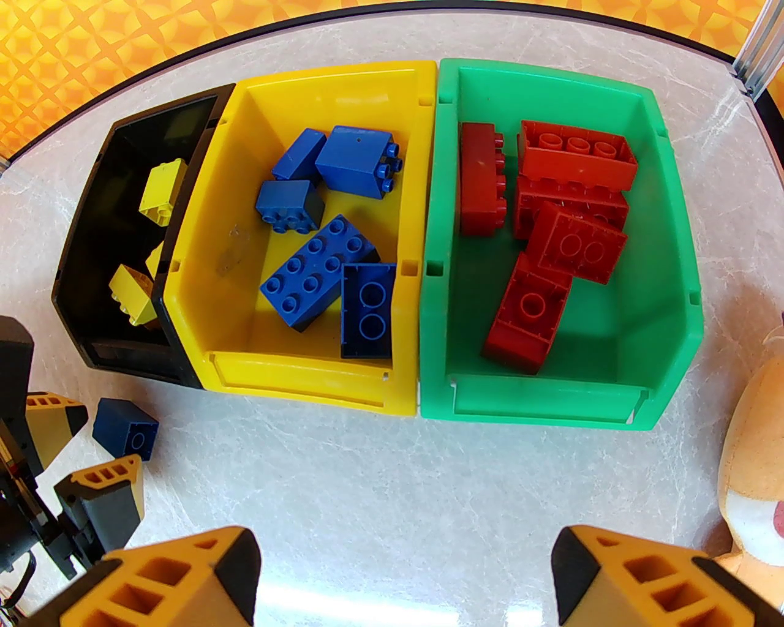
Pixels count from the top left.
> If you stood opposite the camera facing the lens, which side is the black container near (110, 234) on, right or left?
Right
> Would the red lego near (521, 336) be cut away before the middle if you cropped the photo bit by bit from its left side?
No
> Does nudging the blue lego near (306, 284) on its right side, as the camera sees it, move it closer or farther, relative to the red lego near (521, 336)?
Farther
